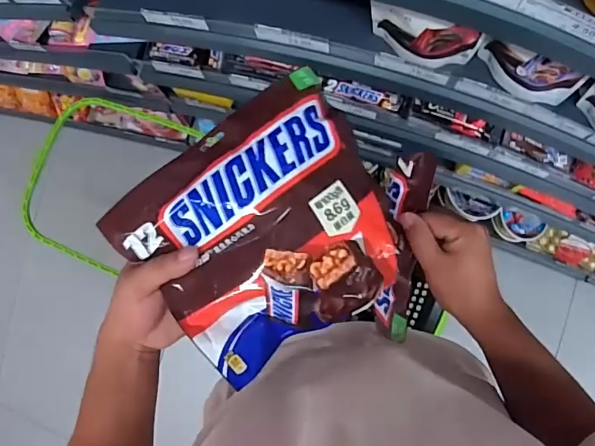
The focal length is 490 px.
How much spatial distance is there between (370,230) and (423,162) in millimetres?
114

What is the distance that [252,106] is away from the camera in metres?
0.40

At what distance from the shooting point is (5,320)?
4.463 ft

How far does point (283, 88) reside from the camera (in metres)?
0.41

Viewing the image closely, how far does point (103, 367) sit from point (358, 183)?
0.27 meters

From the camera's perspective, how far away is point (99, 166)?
1.47 m

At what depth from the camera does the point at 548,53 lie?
49.6 cm

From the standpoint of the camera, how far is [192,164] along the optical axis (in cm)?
37.9

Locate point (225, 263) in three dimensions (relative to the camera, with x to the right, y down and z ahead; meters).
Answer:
(-0.058, 0.032, 0.384)

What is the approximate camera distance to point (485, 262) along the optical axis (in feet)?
1.38

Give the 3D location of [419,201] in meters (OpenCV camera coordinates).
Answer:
(0.118, -0.022, 0.460)

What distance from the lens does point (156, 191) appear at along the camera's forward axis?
14.70 inches

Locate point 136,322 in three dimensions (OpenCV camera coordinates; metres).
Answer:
(-0.135, 0.082, 0.387)

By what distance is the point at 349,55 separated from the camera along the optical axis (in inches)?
25.22
